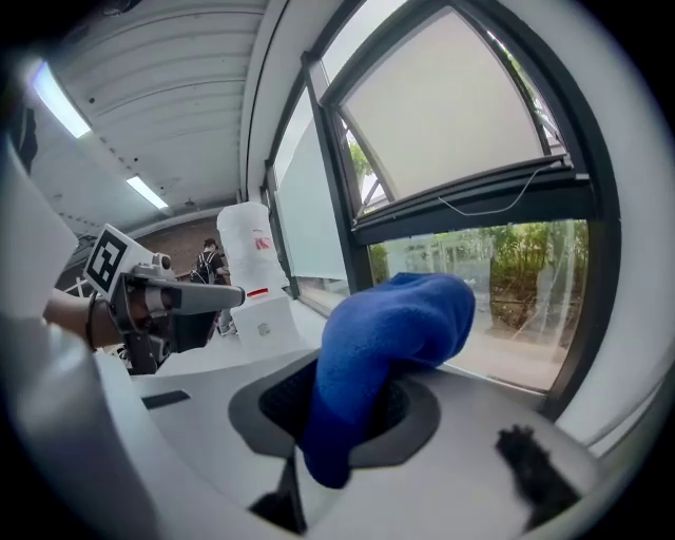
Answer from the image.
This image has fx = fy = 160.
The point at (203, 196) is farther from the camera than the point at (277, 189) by 0.61m.
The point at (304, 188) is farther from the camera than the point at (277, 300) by 0.63m.
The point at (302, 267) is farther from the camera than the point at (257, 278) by 1.21m.
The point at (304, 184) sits 1.35m from the camera.
